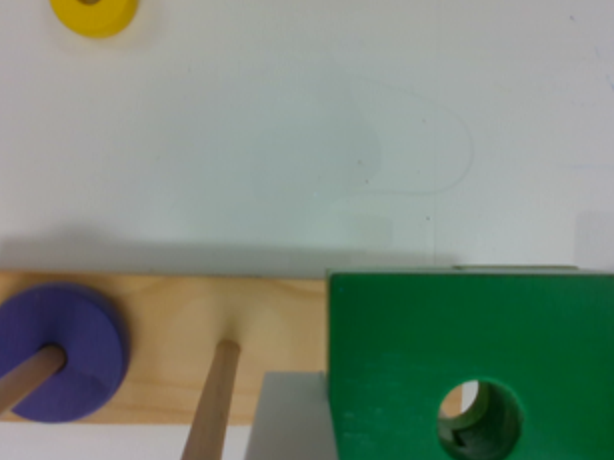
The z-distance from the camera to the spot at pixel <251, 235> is 37.0 centimetres.
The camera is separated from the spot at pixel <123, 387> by 35.3 centimetres.
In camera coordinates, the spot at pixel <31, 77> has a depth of 36.1 centimetres.
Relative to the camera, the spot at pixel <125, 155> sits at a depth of 36.5 centimetres.
